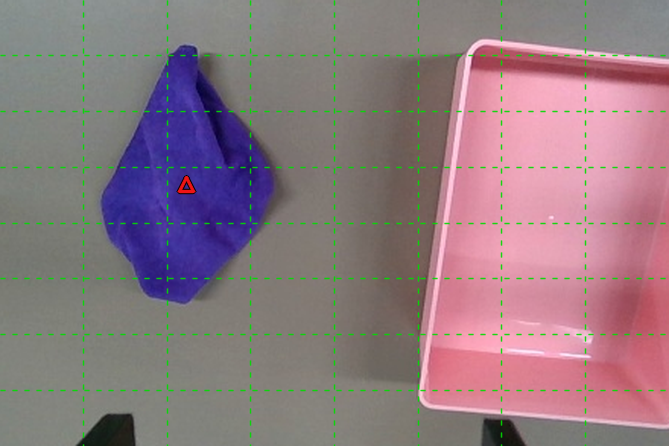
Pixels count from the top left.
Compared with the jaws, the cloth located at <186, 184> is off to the left.
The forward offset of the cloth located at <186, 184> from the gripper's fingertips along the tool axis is 0.405 m.
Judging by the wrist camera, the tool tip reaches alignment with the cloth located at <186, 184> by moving up.
